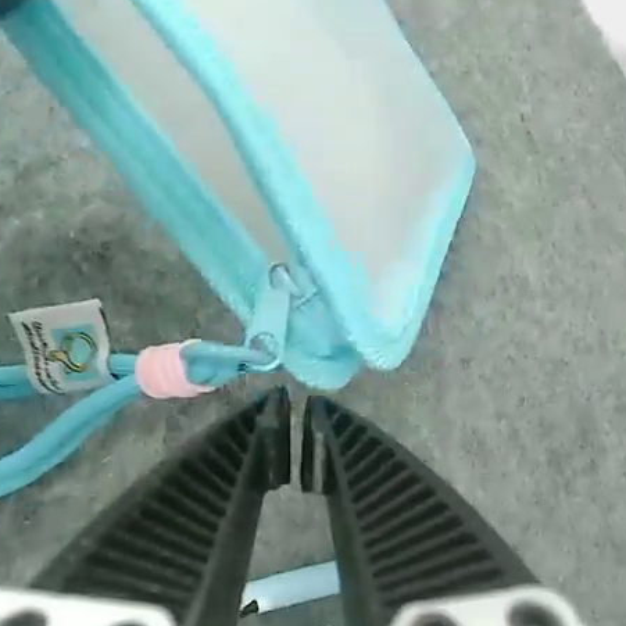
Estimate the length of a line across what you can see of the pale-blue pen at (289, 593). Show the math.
Physical size ≈ 1.2 cm
Edge pixels: (284, 572), (292, 606)
Size in pixels = √((292 − 284)² + (606 − 572)²) = 35 px
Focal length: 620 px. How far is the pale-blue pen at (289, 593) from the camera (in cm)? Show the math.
Depth = focal length × physical size ÷ size in pixels = 620 × 1.2 ÷ 35 = 21.3 cm
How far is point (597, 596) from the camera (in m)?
0.283
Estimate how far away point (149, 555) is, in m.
0.086
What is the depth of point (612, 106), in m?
0.380
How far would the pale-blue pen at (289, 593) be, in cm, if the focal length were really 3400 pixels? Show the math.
Depth = focal length × physical size ÷ size in pixels = 3400 × 1.2 ÷ 35 = 116.6 cm
